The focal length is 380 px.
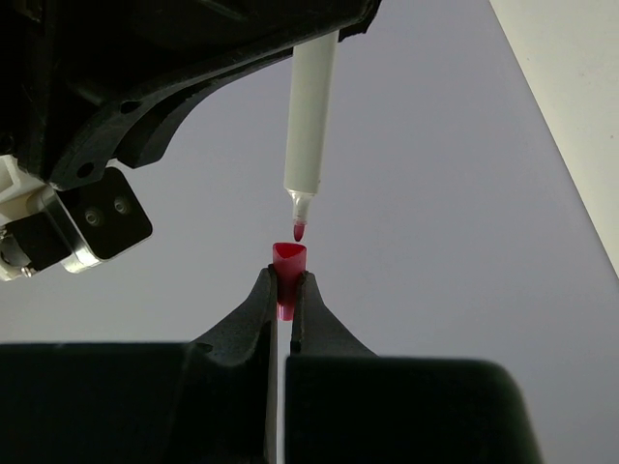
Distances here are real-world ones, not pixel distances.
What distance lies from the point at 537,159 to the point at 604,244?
16.2cm

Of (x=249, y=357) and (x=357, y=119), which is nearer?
(x=249, y=357)

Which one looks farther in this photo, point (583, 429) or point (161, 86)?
point (583, 429)

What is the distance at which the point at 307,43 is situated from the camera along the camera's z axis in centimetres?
10.8

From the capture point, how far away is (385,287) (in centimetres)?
66.0

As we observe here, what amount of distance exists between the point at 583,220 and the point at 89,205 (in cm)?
67.0

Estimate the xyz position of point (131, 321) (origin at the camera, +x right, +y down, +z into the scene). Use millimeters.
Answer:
(-339, 167, 721)

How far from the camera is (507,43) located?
0.603 m

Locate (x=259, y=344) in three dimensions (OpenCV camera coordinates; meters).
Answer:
(-0.010, 0.023, 0.079)

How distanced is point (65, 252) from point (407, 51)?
0.637 m

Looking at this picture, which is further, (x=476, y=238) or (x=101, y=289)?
(x=101, y=289)

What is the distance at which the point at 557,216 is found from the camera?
59.2cm

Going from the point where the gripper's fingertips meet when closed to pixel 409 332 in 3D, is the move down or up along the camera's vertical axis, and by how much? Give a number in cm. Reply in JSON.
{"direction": "down", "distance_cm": 15.1}

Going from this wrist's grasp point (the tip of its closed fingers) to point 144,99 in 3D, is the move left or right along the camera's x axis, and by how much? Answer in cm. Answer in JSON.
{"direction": "left", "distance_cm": 4.5}

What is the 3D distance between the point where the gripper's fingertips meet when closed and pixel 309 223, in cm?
54.2

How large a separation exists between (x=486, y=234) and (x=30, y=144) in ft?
2.063

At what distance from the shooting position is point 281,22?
0.333ft

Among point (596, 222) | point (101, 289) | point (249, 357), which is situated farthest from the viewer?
point (101, 289)

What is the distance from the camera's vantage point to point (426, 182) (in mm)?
640

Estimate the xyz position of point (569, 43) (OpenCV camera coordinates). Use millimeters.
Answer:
(314, -230, 451)

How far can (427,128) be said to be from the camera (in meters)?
0.637

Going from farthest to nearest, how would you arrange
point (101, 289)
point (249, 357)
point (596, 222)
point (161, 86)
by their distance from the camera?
point (101, 289), point (596, 222), point (161, 86), point (249, 357)

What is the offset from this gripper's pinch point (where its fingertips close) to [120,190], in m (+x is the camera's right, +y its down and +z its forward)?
(-0.089, -0.040, 0.041)

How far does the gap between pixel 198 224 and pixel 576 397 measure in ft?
2.258

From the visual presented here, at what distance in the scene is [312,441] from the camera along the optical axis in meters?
0.031

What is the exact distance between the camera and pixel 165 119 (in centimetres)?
14.8

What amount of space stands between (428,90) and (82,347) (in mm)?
689
